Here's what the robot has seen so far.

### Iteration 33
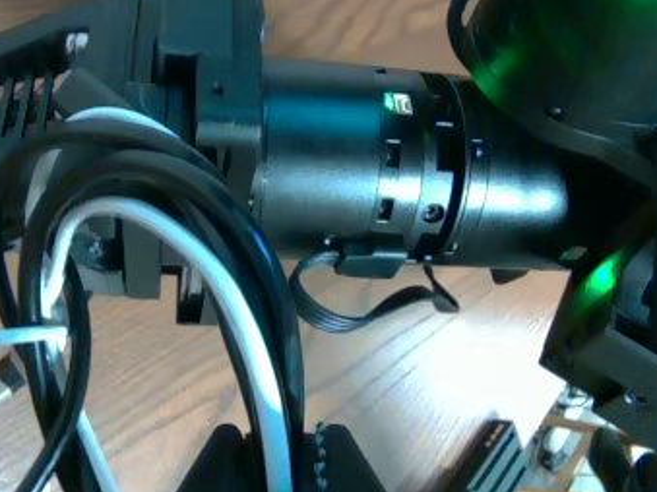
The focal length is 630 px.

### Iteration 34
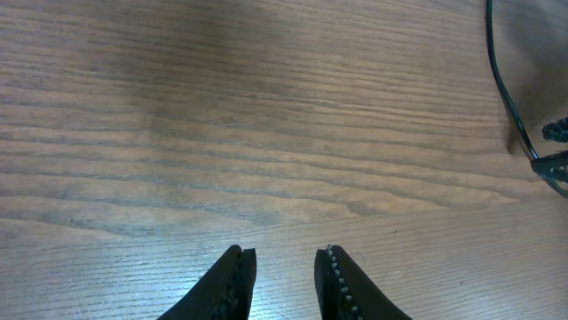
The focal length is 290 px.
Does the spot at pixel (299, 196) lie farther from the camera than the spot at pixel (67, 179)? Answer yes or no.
Yes.
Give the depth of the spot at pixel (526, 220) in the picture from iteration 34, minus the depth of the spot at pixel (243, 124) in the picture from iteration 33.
19.0 cm.
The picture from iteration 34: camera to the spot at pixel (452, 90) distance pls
27.5 cm.
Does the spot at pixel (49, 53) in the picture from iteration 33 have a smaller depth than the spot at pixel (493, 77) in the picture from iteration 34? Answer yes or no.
Yes.
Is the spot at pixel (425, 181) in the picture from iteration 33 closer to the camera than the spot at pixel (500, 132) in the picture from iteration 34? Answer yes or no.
Yes.
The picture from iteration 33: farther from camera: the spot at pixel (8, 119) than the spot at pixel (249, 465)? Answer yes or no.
Yes.
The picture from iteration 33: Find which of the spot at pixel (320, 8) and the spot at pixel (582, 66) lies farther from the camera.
The spot at pixel (320, 8).
